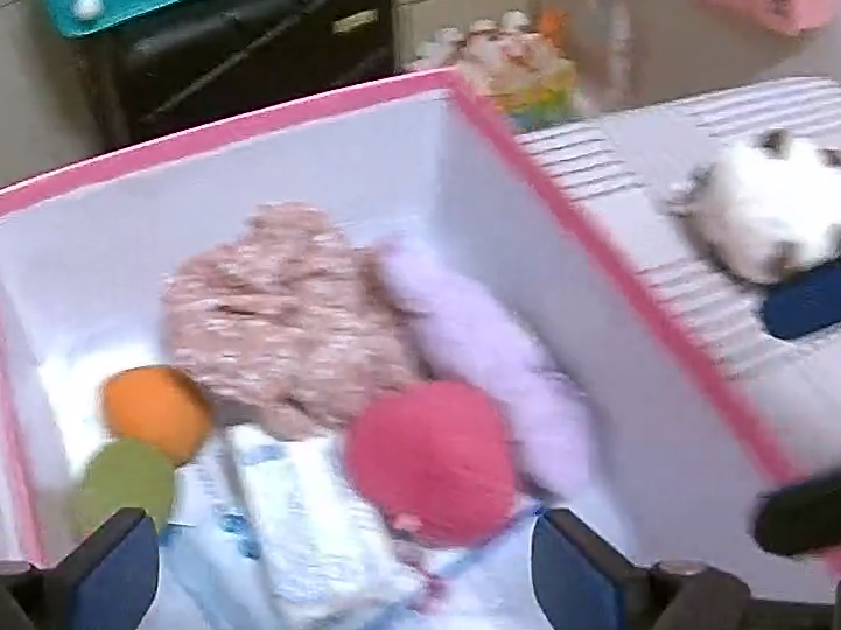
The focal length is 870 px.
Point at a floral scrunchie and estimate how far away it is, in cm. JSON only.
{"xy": [279, 315], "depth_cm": 30.0}
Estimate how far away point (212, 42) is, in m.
0.838
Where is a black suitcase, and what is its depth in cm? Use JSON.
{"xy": [245, 44], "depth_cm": 85.7}
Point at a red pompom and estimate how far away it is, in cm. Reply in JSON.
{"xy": [432, 459], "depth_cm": 28.4}
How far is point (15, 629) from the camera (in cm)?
8.1
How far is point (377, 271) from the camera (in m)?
0.308
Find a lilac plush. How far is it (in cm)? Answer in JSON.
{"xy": [491, 359], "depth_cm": 30.9}
